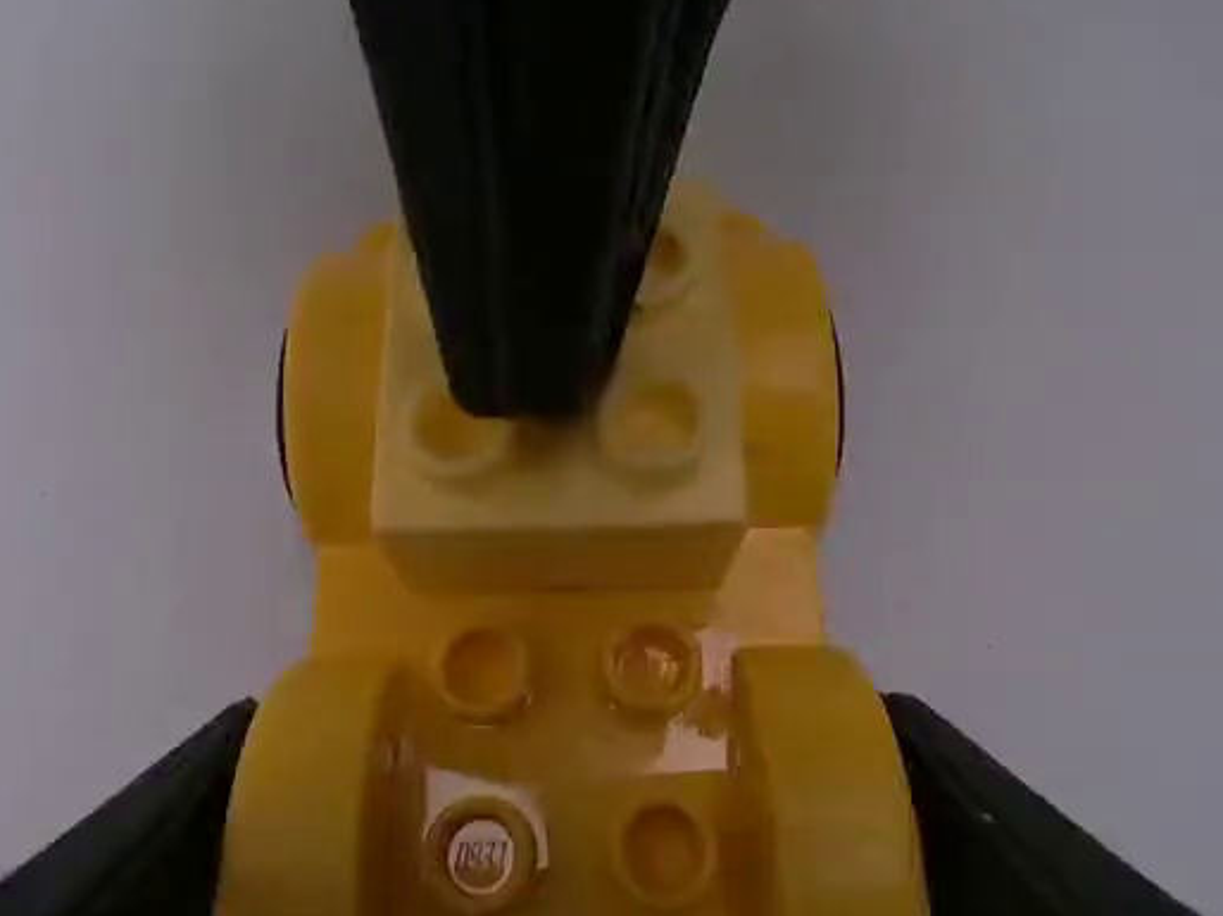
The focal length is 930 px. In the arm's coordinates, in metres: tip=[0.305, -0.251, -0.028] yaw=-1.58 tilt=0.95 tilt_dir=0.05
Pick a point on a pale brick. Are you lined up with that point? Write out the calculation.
Pale brick: at (562, 529)
Going straight down, the gripper lands at: (574, 750)
Error right in the picture ~ 0.001 m
Error up in the picture ~ 0.014 m
Picture right, in the arm's axes = (cos(yaw), sin(yaw)) = (cos(-1.58), sin(-1.58)) = (-0.009, -1.000)
Picture up, in the arm's axes = (-sin(yaw), cos(yaw)) = (1.000, -0.009)
Move = error right * picture right + error up * picture up = 0.001 * (-0.009, -1.000) + 0.014 * (1.000, -0.009) = (0.014, -0.001) m
New position = tip + move = (0.305, -0.251) + (0.014, -0.001) = (0.319, -0.252) m
Distance to move = sqrt(0.014**2 + (-0.001)**2) = 0.014 m
Lined up (within 0.02 m)? 0.014 < 0.02, so yes
